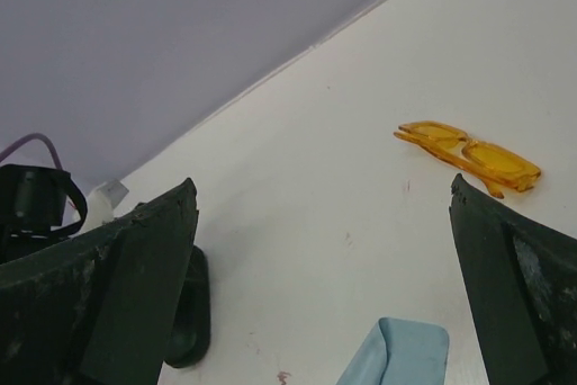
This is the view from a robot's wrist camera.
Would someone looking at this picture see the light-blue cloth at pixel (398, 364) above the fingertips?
No.
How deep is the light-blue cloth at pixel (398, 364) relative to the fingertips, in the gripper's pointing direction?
0.4 in.
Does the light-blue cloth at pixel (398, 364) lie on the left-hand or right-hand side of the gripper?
Right.
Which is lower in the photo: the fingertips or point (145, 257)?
Point (145, 257).
